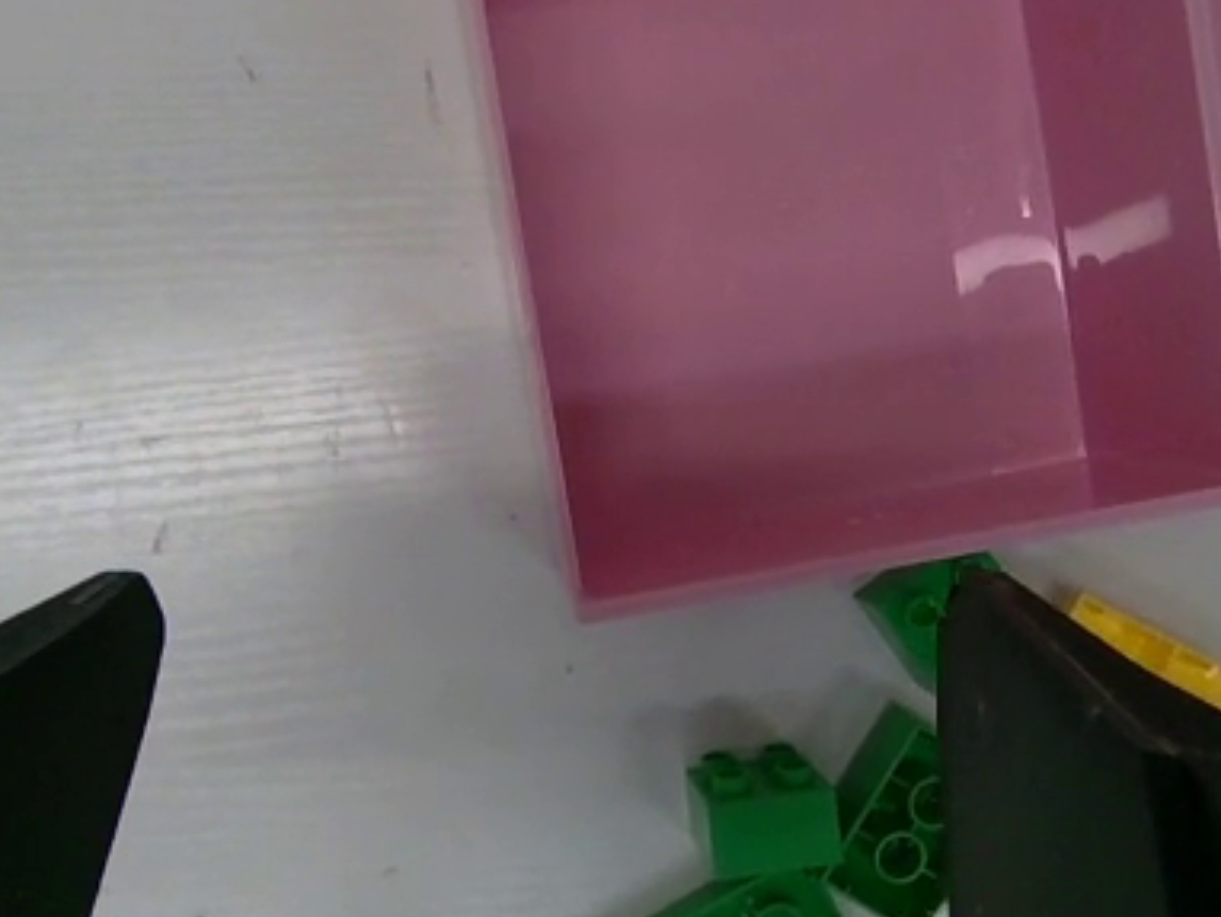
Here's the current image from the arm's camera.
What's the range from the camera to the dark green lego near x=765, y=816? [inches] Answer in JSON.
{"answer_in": 11.8}

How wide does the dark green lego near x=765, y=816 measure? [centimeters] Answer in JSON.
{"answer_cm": 3.4}

